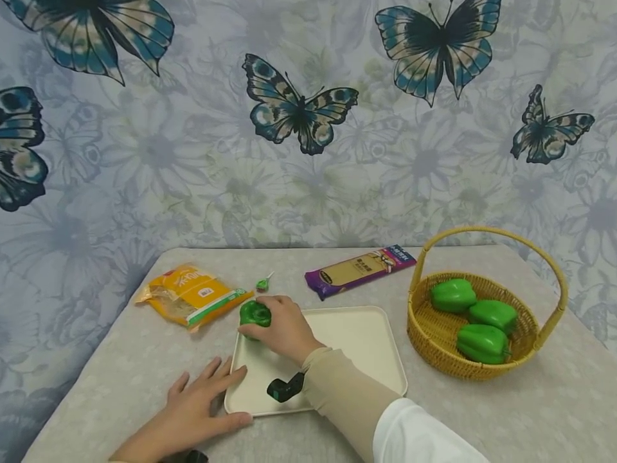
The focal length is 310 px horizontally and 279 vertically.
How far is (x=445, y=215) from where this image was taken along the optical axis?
0.83 meters

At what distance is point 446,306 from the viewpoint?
0.65m

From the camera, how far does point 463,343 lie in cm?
54.8

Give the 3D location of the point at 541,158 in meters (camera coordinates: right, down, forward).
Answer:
(0.607, -0.214, 0.725)

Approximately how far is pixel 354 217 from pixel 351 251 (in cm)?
11.5

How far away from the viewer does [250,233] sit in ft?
2.83

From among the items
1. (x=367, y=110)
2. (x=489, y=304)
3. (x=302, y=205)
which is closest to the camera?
(x=489, y=304)

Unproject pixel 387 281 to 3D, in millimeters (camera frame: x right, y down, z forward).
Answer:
(195, 139, 743)

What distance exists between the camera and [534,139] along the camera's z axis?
69.9cm

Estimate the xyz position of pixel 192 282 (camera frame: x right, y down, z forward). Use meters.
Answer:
(-0.238, 0.119, 0.692)

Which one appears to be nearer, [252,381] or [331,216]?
[252,381]

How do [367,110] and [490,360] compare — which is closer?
[490,360]

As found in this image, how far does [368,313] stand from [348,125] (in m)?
0.46

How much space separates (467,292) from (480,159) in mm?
363

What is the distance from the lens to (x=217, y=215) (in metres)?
0.83

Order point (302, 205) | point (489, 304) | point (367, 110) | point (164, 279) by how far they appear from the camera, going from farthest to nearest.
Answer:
point (302, 205), point (164, 279), point (367, 110), point (489, 304)

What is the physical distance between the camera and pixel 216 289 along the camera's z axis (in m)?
0.69

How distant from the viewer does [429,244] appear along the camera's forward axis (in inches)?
21.38

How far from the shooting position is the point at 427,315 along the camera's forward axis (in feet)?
2.12

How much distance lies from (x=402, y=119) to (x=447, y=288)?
1.395 ft

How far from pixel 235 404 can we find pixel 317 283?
11.96 inches

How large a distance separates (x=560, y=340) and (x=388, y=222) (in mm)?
493
